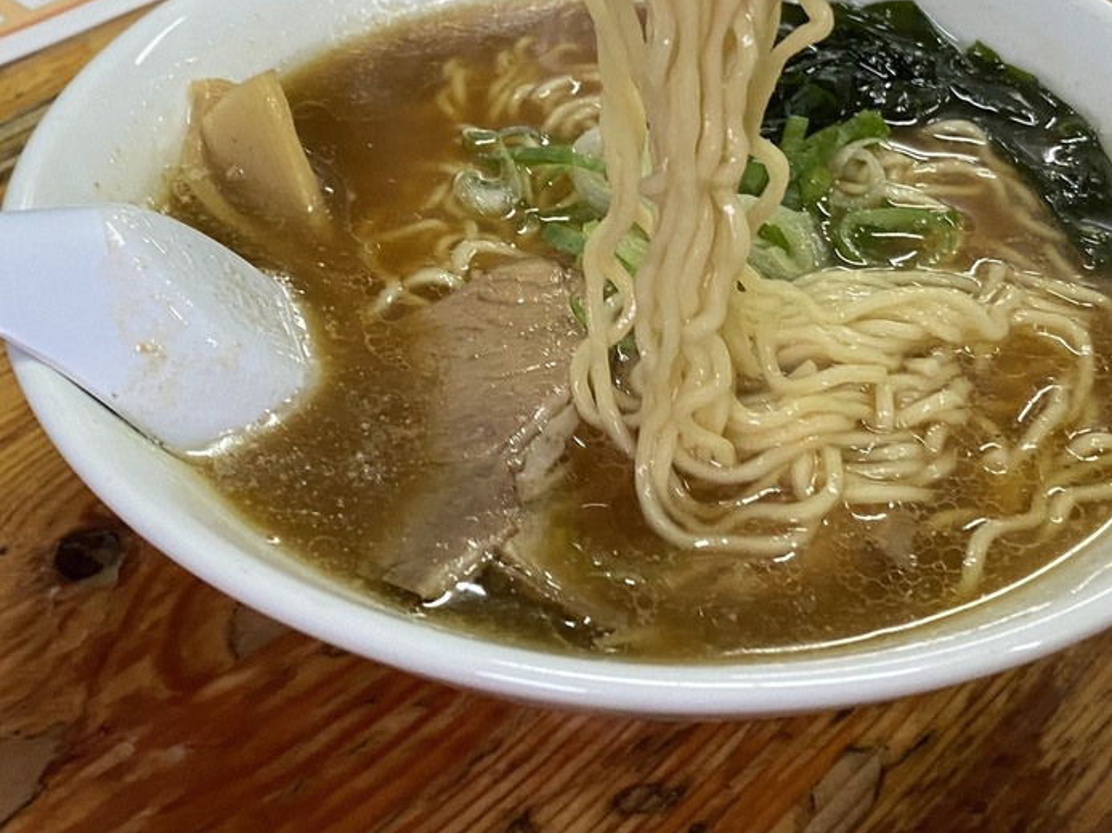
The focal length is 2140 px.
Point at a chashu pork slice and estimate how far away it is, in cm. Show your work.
Location: (480, 418)
Edge pixels: (422, 597), (531, 257)
Apparent span = sqrt((531 - 422)**2 + (597 - 257)**2) = 357 px
Real span ~ 5.6 cm
Distance from the camera = focal length * real span / apparent span = 2140 * 5.6 / 357 = 33.6 cm
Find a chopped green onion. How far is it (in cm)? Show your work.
Location: (896, 235)
Edge pixels: (831, 236), (961, 235)
Apparent span = sqrt((961 - 831)**2 + (236 - 235)**2) = 130 px
Real span ~ 2.3 cm
Distance from the camera = focal length * real span / apparent span = 2140 * 2.3 / 130 = 37.9 cm
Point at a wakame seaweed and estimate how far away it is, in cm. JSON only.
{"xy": [974, 93], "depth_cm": 39.2}
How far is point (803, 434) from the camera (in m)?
0.334
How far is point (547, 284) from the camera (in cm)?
35.3
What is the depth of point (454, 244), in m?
0.365
